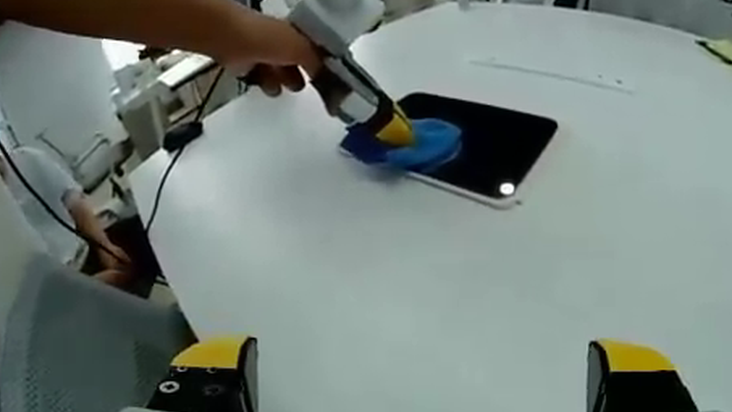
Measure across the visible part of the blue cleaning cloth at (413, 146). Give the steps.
Physical span ≈ 11.4 cm
Edges: (350, 153), (459, 141)
Span in the image = √((459 − 350)² + (153 − 141)²) = 110 px
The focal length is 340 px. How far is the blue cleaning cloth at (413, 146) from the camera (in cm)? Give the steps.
Distance = focal length × physical span ÷ span in the image = 340 × 11.4 ÷ 110 = 35.2 cm
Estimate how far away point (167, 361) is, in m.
0.215
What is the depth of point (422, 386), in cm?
18.3
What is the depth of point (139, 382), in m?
0.174
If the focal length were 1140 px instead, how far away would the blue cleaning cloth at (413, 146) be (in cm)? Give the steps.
Distance = focal length × physical span ÷ span in the image = 1140 × 11.4 ÷ 110 = 118.1 cm
